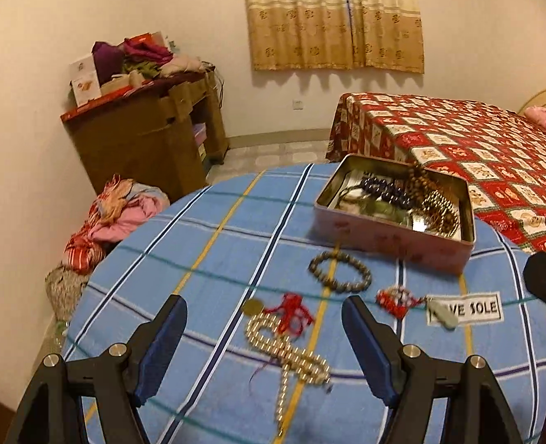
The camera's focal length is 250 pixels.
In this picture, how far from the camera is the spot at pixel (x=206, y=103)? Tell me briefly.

Depth: 64.5 in.

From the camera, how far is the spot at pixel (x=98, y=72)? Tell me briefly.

Maybe 34.7 in.

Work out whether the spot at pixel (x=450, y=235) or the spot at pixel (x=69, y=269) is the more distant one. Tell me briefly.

My answer is the spot at pixel (x=69, y=269).

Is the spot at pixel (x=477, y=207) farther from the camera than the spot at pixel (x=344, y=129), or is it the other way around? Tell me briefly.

the spot at pixel (x=344, y=129)

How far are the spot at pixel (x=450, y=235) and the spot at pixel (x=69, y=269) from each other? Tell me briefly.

About 50.4 in, straight-line.

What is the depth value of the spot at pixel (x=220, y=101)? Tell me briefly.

77.9 in from the camera.

